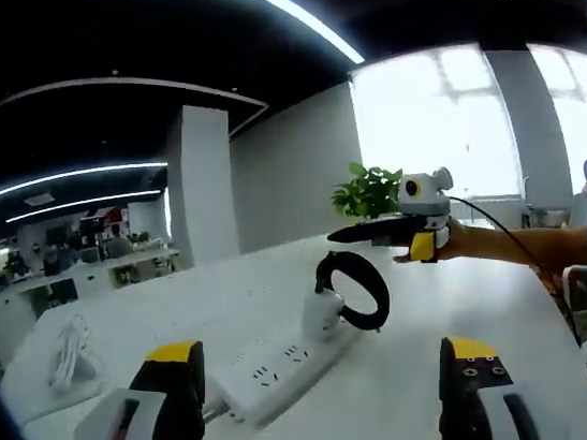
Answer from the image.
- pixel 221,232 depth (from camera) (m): 2.91
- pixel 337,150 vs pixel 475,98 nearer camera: pixel 475,98
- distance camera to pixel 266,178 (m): 3.45
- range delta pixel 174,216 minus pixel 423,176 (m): 2.51
